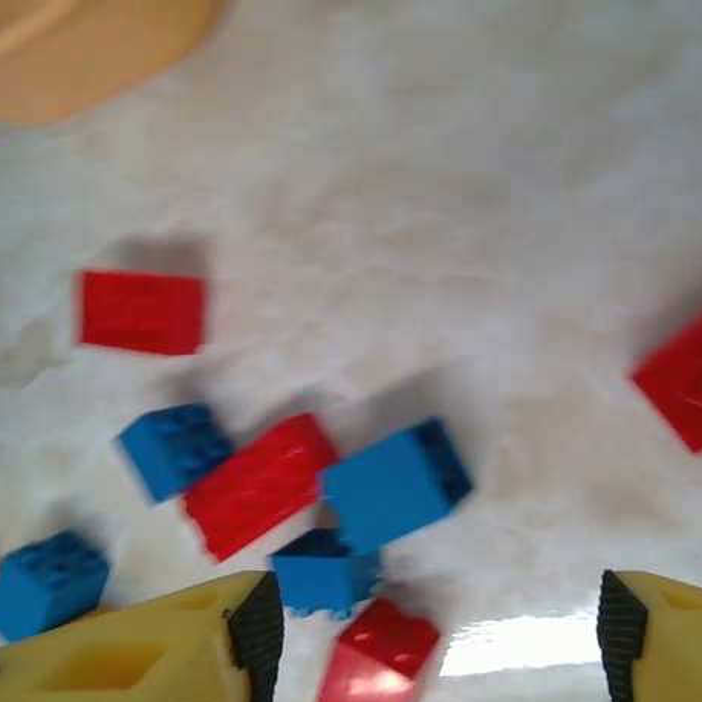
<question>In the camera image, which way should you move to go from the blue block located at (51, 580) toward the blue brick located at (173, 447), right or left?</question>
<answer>Right.</answer>
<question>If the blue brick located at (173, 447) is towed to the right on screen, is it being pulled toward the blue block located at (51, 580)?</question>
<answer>No.</answer>
